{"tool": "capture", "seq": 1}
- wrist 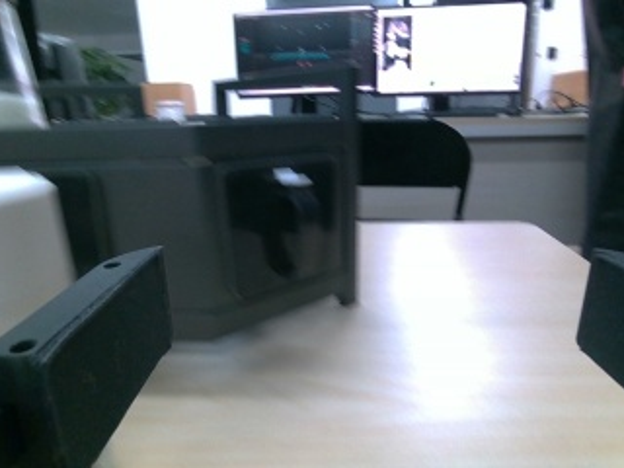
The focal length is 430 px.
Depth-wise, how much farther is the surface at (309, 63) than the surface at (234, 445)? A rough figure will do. around 67 inches
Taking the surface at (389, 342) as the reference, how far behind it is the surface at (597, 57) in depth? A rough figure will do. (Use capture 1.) around 38 inches
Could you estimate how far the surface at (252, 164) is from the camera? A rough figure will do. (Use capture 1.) around 8 inches
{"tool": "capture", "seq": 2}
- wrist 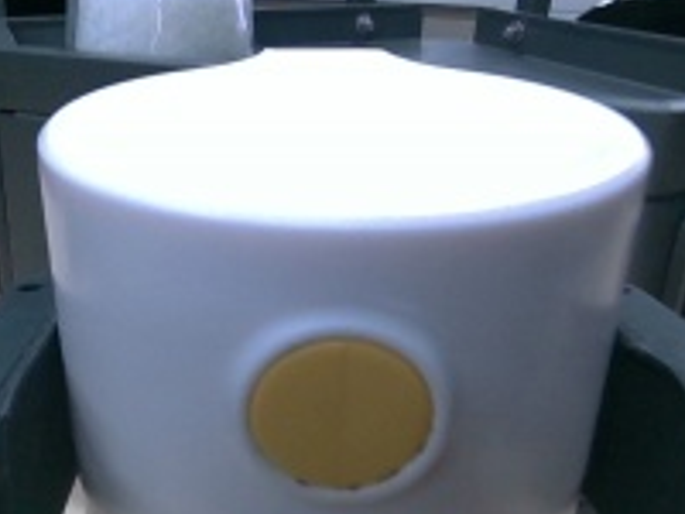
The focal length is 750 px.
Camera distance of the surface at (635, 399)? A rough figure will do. around 3 inches
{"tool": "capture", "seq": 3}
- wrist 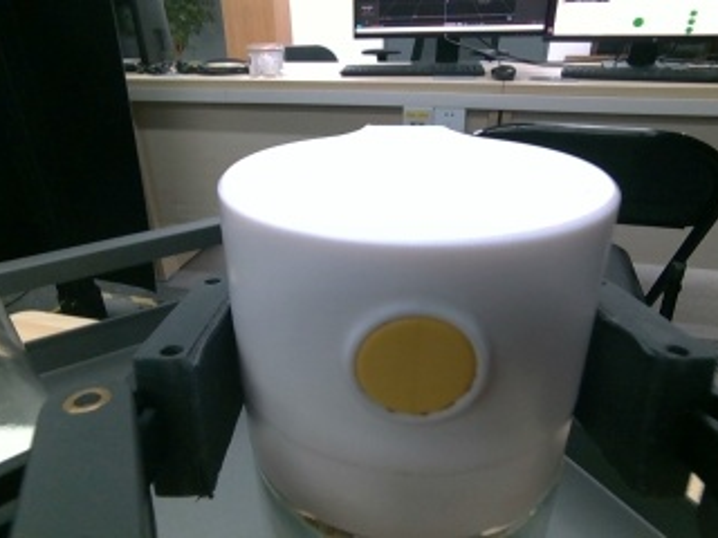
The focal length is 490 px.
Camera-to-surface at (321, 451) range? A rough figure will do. around 3 inches
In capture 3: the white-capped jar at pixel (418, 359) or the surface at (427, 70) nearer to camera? the white-capped jar at pixel (418, 359)
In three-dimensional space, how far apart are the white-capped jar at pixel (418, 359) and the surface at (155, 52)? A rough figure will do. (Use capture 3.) around 82 inches
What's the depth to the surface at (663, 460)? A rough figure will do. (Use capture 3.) around 3 inches
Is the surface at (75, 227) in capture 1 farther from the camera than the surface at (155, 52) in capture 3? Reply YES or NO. NO
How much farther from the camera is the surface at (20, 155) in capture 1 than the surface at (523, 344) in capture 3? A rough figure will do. 5 inches
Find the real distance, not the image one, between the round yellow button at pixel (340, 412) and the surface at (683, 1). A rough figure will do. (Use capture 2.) around 35 inches
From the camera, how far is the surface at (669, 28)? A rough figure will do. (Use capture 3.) around 54 inches
